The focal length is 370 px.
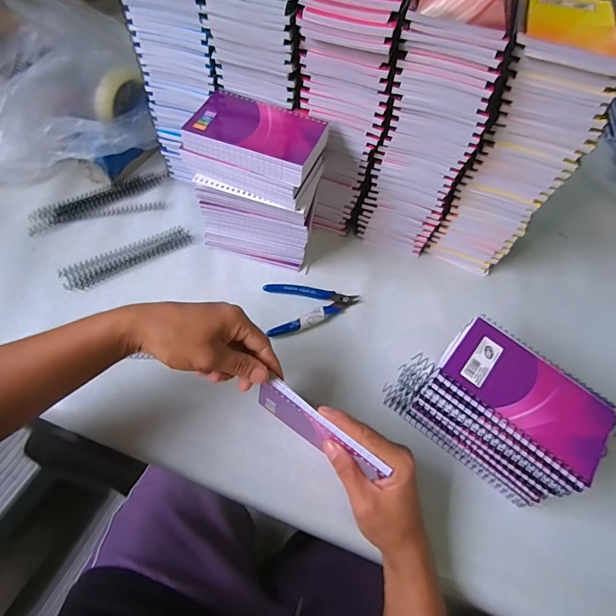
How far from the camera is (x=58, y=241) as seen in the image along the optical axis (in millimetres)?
472

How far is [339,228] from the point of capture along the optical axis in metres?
0.528

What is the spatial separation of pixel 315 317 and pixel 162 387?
189 mm

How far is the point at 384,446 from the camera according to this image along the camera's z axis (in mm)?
326

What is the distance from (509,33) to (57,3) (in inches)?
23.15

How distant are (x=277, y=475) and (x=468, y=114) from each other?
0.387 m

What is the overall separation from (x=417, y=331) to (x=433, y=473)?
15.6cm

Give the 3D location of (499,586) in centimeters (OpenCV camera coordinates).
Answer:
(16.6, 23.9, 36.6)

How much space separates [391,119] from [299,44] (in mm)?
116

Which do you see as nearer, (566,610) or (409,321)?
(566,610)

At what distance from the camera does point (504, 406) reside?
0.339m

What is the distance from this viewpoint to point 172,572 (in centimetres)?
43.3

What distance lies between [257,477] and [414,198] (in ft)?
1.164

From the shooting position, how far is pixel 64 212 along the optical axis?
490mm

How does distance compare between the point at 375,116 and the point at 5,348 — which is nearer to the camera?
the point at 5,348

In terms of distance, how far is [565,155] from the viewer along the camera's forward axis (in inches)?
14.75

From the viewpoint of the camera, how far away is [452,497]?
0.392m

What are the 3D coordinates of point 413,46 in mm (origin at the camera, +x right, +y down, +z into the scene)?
(93, -234, 316)

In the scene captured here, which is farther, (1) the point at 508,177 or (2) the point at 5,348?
(1) the point at 508,177

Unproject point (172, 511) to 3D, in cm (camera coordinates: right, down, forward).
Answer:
(-16.9, 24.7, 48.0)

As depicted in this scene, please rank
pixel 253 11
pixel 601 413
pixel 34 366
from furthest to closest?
1. pixel 601 413
2. pixel 253 11
3. pixel 34 366

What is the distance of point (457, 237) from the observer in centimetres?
50.8

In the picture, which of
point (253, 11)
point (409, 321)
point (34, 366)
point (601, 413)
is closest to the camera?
point (34, 366)
